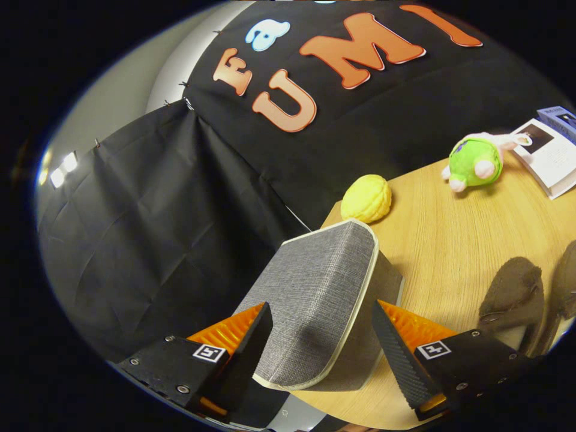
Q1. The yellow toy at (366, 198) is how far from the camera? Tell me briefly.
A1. 47.4 centimeters, roughly.

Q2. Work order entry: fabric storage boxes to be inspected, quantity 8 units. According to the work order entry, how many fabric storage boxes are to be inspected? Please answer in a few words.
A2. 8 units

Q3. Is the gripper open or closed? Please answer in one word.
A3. Open

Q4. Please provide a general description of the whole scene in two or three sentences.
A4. The image is a wide-angle view in which two gripper fingers with orange and black parts appear at the bottom, with a grey fabric-covered object between them. A light wooden table holds a round yellow object, a green and pink plush toy, and some items at the right edge. Black fabric hangs behind the table, with large orange letters and a blue letter attached to it.

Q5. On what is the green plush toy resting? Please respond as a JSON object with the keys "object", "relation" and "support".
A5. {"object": "green plush toy", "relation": "on", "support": "wooden table"}

